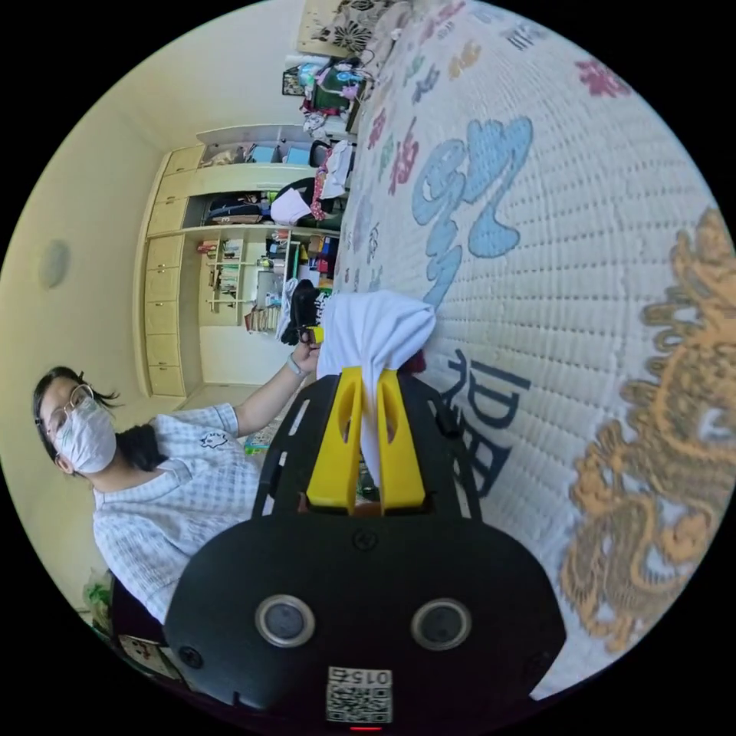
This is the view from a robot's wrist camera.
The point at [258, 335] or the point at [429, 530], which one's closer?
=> The point at [429, 530]
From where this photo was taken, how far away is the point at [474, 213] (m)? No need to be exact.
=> Roughly 0.1 m
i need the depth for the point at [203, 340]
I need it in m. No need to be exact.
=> Roughly 2.7 m
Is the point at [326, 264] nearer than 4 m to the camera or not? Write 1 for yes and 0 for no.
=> 1
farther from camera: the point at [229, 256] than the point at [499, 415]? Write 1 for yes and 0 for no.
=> 1
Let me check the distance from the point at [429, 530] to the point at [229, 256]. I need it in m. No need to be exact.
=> Roughly 3.5 m
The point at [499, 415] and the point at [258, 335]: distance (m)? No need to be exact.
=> Roughly 3.3 m
